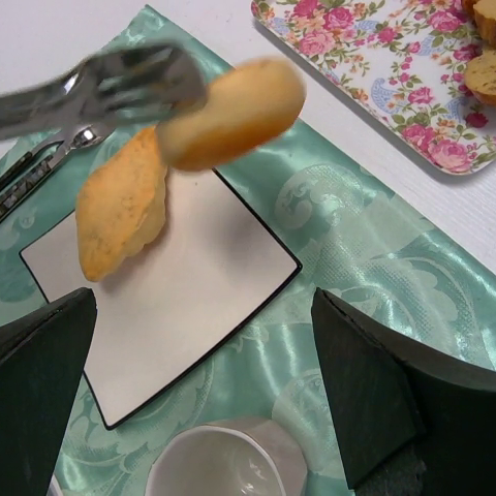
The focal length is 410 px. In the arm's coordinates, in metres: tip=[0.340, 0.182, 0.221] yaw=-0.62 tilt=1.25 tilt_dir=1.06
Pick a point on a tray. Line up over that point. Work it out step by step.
Tray: at (396, 54)
Where the gripper would land: (289, 354)
Error right in the picture: about 0.116 m
Error up in the picture: about 0.266 m
Picture right, in the arm's axes = (cos(yaw), sin(yaw)) = (cos(-0.62), sin(-0.62)) = (0.814, -0.581)
Picture up, in the arm's axes = (-sin(yaw), cos(yaw)) = (0.581, 0.814)
Move = error right * picture right + error up * picture up = 0.116 * (0.814, -0.581) + 0.266 * (0.581, 0.814) = (0.249, 0.149) m
New position = tip + move = (0.340, 0.182) + (0.249, 0.149) = (0.589, 0.331) m
Distance to move = sqrt(0.249^2 + 0.149^2) = 0.290 m
Lined up to begin with (within 0.02 m)? 0.290 >= 0.02, so no
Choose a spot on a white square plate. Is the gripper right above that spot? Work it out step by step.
White square plate: at (177, 299)
Where the gripper would land: (289, 354)
Error right in the picture: about -0.097 m
Error up in the picture: about 0.050 m
Picture right, in the arm's axes = (cos(yaw), sin(yaw)) = (cos(-0.62), sin(-0.62)) = (0.814, -0.581)
Picture up, in the arm's axes = (-sin(yaw), cos(yaw)) = (0.581, 0.814)
Move = error right * picture right + error up * picture up = -0.097 * (0.814, -0.581) + 0.050 * (0.581, 0.814) = (-0.050, 0.097) m
New position = tip + move = (0.340, 0.182) + (-0.050, 0.097) = (0.290, 0.279) m
Distance to move = sqrt((-0.050)^2 + 0.097^2) = 0.109 m
Lined up (within 0.02 m)? 0.109 >= 0.02, so no
